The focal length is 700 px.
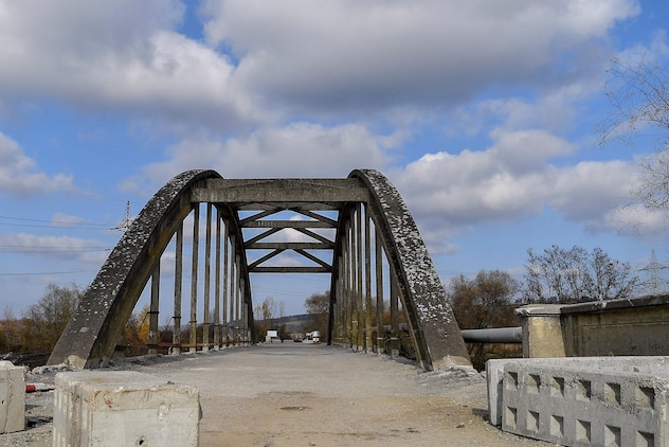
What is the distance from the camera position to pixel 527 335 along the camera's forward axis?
9119mm

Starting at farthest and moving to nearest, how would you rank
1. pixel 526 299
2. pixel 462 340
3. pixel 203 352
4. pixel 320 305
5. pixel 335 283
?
1. pixel 320 305
2. pixel 335 283
3. pixel 526 299
4. pixel 203 352
5. pixel 462 340

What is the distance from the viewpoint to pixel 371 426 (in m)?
6.49

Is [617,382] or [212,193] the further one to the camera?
[212,193]

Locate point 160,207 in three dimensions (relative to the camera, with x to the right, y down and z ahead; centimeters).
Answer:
(-409, -38, 1620)

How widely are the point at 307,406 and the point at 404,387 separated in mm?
2757

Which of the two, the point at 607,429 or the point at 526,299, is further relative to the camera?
the point at 526,299

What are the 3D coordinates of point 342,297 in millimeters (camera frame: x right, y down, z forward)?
(369, 3517, 33251)

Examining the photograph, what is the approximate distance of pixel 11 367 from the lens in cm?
581

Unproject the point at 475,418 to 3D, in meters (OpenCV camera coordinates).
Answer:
(1.38, 1.91, 6.86)

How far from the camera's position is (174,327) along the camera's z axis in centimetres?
1899

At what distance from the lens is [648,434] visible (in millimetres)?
4362

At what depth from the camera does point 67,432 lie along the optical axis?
13.8ft

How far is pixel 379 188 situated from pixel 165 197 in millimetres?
5457

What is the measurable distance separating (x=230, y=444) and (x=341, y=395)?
3913 millimetres

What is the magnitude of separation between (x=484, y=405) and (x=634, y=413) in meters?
3.56

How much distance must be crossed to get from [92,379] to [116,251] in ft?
34.2

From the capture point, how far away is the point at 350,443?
18.1 feet

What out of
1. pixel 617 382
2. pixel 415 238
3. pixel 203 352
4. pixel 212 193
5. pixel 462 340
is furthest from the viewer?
pixel 203 352

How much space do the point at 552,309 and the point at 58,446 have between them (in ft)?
21.5

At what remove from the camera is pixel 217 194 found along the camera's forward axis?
1874cm

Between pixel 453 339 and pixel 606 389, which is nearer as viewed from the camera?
pixel 606 389

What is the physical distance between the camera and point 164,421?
3.72 m
